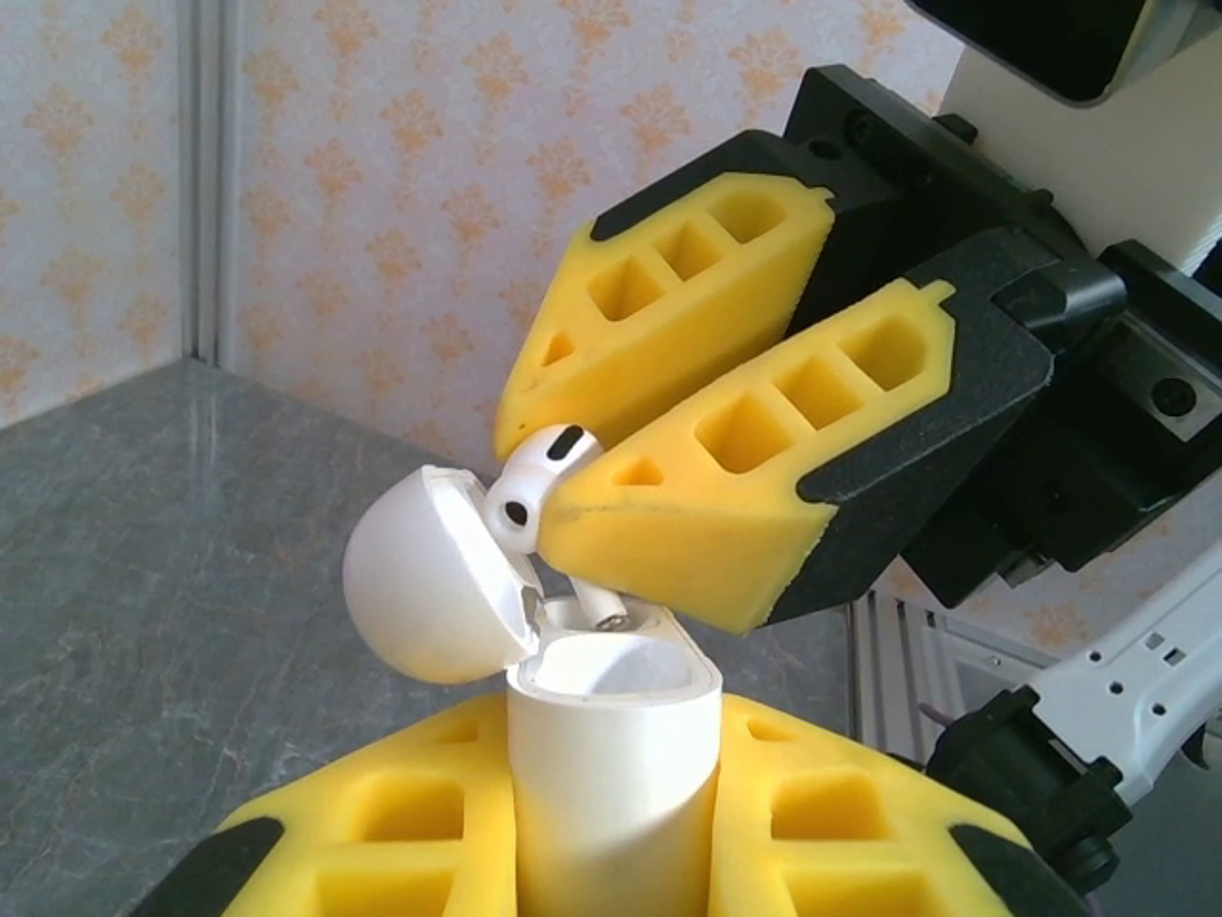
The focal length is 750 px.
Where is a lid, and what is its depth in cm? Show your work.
Location: (443, 602)
Opposite edges: (361, 634), (500, 546)
Size in pixels = sqrt((500 - 361)^2 + (634 - 546)^2) = 165 px
Actual size ≈ 1.5 cm
Distance from the camera = focal length * actual size / size in pixels = 750 * 1.5 / 165 = 6.8 cm
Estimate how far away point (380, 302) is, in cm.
74.3
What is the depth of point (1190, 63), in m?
0.101
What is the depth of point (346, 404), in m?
0.805
